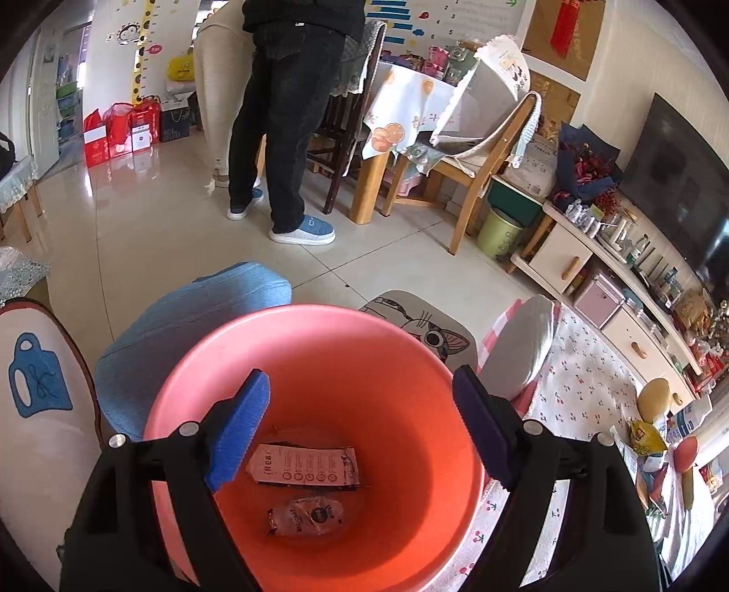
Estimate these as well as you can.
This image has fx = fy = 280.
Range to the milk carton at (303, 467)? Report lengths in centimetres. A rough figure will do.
Depth: 23 cm.

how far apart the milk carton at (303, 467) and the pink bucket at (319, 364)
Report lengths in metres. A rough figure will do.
It comes to 0.11 m.

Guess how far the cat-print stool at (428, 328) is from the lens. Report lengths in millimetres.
I'd estimate 571 mm.

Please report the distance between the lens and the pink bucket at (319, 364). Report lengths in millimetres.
Estimated at 241 mm.

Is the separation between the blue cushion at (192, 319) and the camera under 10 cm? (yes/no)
No.

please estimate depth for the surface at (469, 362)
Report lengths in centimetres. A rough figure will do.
I'd estimate 52 cm.

